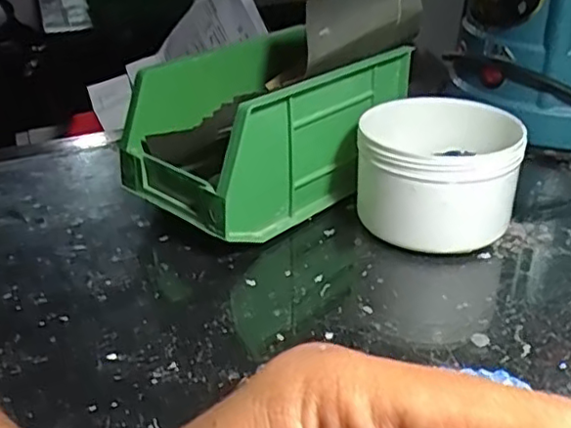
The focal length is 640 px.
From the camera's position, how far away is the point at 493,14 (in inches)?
18.86

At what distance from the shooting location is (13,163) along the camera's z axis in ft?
1.59

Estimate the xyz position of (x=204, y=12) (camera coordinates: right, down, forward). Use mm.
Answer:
(-79, -197, 626)

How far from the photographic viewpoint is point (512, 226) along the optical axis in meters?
0.38

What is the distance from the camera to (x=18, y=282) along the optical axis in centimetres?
34.5

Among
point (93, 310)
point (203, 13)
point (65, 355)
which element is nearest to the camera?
point (65, 355)

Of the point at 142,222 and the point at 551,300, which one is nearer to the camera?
the point at 551,300

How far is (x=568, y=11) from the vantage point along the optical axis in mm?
428

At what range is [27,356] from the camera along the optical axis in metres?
0.30

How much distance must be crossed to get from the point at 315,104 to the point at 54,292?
0.18 meters

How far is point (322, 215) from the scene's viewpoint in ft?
1.32

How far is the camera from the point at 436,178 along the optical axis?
1.121 ft

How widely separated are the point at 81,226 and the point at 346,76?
187 millimetres

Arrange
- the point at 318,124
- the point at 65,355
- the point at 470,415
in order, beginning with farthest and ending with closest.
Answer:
the point at 318,124
the point at 65,355
the point at 470,415

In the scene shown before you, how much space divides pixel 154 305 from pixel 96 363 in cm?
4.9

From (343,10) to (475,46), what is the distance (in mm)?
156

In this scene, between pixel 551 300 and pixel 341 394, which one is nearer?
pixel 341 394

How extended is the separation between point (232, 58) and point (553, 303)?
9.66 inches

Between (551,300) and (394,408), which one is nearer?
(394,408)

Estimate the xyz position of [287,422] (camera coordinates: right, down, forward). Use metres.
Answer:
(0.000, 0.037, 0.113)

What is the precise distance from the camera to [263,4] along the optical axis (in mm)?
1077

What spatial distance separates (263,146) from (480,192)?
0.12m

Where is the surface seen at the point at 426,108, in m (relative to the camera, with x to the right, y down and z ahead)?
(0.088, -0.065, 0.399)
